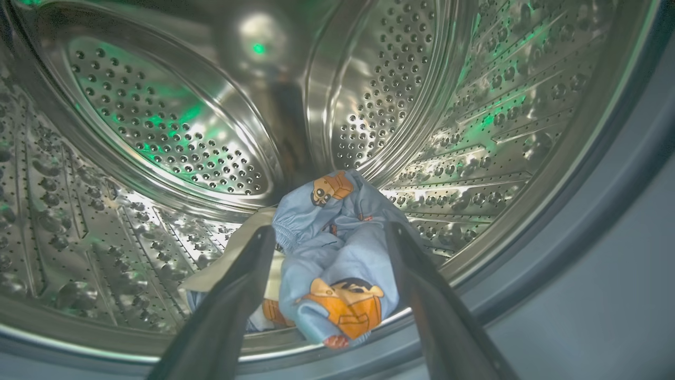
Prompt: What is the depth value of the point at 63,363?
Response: 112 millimeters.

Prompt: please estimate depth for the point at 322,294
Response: 118 millimeters.

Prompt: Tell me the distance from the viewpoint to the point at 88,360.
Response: 116 millimeters.

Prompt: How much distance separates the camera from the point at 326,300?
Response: 116 millimeters.

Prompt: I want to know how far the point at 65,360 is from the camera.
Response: 112 millimeters.

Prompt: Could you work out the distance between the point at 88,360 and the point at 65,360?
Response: 9 millimeters.

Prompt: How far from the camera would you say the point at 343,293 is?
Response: 120 millimeters.

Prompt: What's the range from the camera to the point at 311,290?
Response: 121 millimeters.

